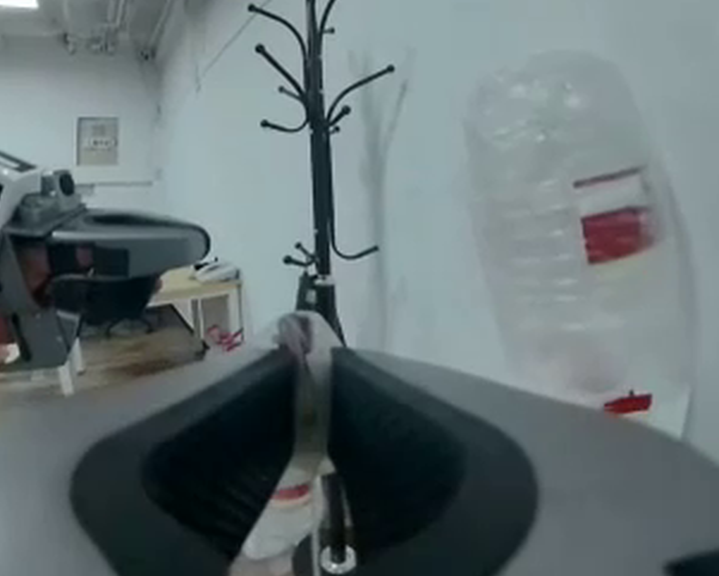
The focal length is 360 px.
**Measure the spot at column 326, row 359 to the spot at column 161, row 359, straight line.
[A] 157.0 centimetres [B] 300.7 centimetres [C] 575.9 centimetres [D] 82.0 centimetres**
B

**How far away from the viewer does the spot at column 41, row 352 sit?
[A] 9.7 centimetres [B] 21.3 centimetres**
B

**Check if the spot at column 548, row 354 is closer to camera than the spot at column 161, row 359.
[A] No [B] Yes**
B

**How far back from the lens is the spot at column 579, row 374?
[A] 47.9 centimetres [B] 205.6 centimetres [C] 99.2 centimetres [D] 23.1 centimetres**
A

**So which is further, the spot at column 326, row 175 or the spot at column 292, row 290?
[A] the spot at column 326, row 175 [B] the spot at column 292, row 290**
B

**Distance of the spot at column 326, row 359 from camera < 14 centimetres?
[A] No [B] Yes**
B

